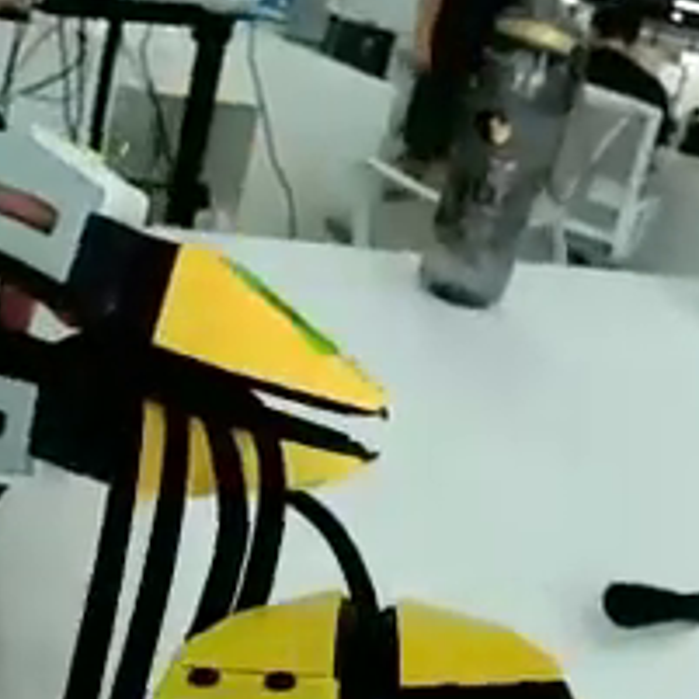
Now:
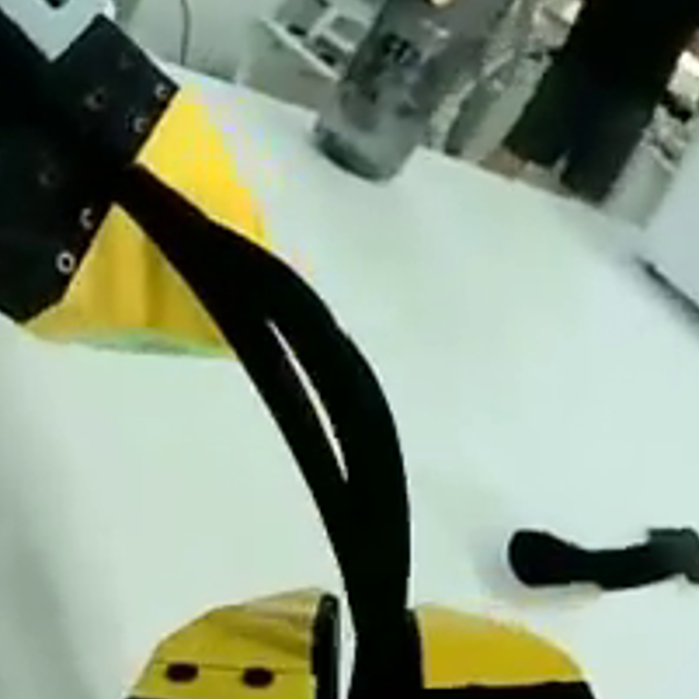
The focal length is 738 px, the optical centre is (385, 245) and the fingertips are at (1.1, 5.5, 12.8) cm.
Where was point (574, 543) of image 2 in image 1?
[670, 590]
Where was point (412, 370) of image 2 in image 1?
[518, 467]
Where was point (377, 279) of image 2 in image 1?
[484, 395]
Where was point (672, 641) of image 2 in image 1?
out of view
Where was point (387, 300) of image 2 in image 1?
[496, 412]
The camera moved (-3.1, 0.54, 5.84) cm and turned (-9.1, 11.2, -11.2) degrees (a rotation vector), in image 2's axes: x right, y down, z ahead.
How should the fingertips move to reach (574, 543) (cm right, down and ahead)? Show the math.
In image 1: (670, 590)
Lens distortion: too large to triangulate
Estimated depth ≈ 25.3 cm
Right of the camera ≈ 7.1 cm
Down from the camera ≈ 11.2 cm
Offset = (right, down, depth) − fingertips = (7.1, 11.2, 25.3) − (1.1, 5.5, 12.8) = (6.0, 5.7, 12.5) cm
Is that point where the fingertips would close? no
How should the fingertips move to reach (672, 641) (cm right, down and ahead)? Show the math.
In image 1: out of view, so can't triangulate
Estimated depth ≈ 22.5 cm
Right of the camera ≈ 10.4 cm
Down from the camera ≈ 14.4 cm
Offset = (right, down, depth) − fingertips = (10.4, 14.4, 22.5) − (1.1, 5.5, 12.8) = (9.3, 8.9, 9.7) cm
Is that point where the fingertips would close? no
